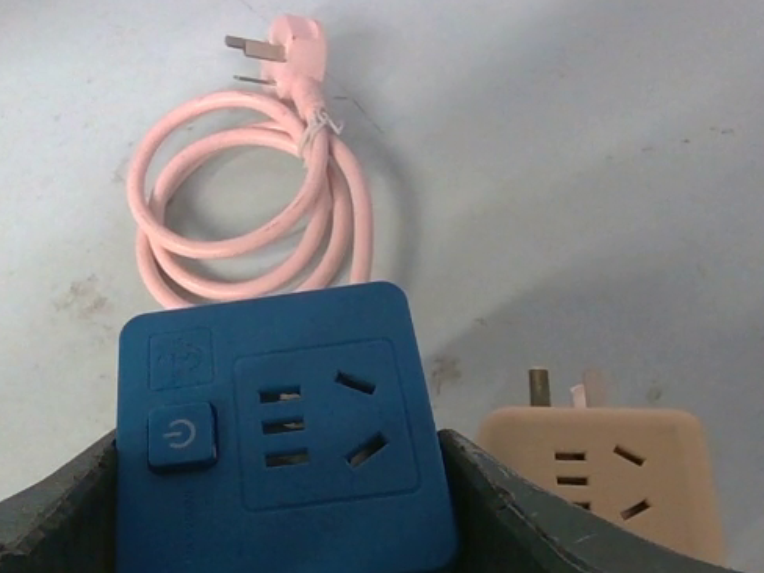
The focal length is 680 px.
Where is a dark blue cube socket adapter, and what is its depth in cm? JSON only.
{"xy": [290, 537], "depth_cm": 11.3}
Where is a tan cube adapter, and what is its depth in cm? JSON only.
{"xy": [617, 459], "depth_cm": 17.0}
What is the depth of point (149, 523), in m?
0.12
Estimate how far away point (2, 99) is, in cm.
33.1
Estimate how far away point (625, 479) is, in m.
0.17
